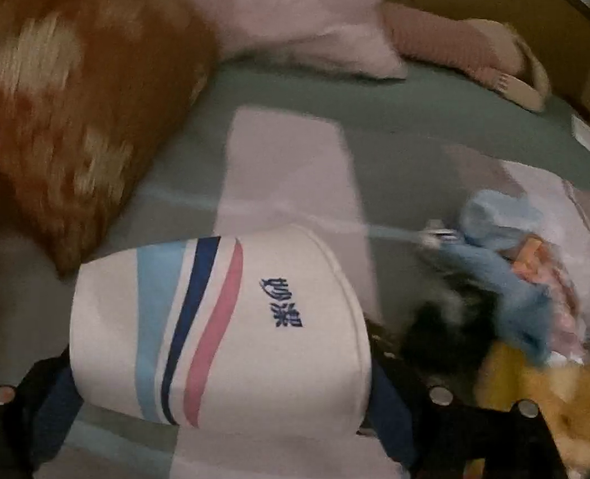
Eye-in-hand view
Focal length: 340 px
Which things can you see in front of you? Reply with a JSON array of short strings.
["white paper cup with blue and pink stripes", "brown patterned cushion", "pale pink cushion", "grey-green and pale pink cloth cover", "jumble of blue, black, orange and yellow items"]

Quick one: the white paper cup at x=218, y=328 or pixel x=312, y=63, which is farther out from the camera?
pixel x=312, y=63

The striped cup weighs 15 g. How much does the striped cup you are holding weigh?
The striped cup weighs 15 g.

Distance from pixel x=124, y=133 to the white paper cup at x=218, y=328 in cm? Just the number.
20.0

Does pixel x=278, y=396 appear deeper in the image than pixel x=124, y=133?
no

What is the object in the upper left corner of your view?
It is a brown cushion with a lighter pattern on it.

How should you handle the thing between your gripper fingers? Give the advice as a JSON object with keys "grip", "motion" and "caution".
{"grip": "light, just firm enough to stop it slipping", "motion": "slow and smooth", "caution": "squeezing too hard could crush its thin wall"}

From where this photo was taken, how far away is pixel x=23, y=127 in cm? Just the number.
16.2

